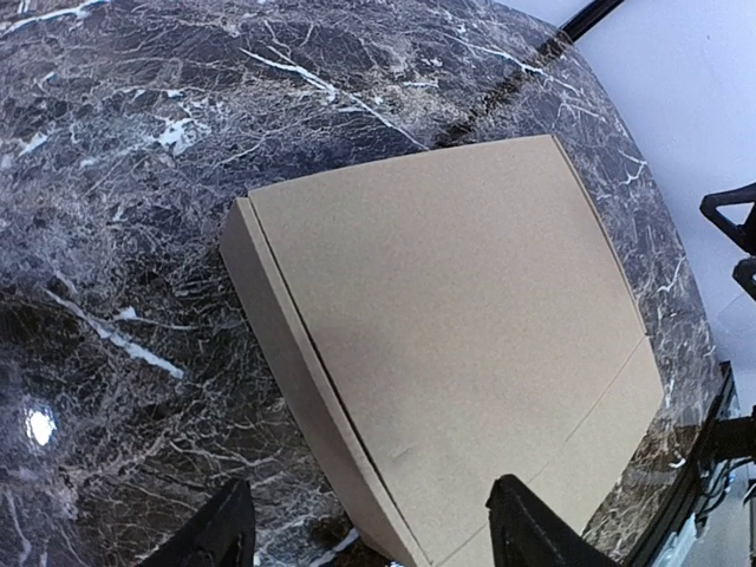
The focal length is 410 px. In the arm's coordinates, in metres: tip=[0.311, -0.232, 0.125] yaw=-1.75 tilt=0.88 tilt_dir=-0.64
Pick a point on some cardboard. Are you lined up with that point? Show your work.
Cardboard: at (437, 298)
Spot straight below the gripper: (270, 462)
Offset right in the image ≈ 0.060 m
Offset up in the image ≈ 0.077 m
Image right, in the arm's axes = (cos(yaw), sin(yaw)) = (cos(-1.75), sin(-1.75)) = (-0.178, -0.984)
Image up, in the arm's axes = (-sin(yaw), cos(yaw)) = (0.984, -0.178)
Move = offset right * image right + offset up * image up = 0.060 * (-0.178, -0.984) + 0.077 * (0.984, -0.178) = (0.065, -0.073) m
New position = tip + move = (0.311, -0.232) + (0.065, -0.073) = (0.376, -0.305) m
Distance to move = sqrt(0.065^2 + (-0.073)^2) = 0.098 m
Lined up (within 0.02 m)? 0.098 >= 0.02, so no
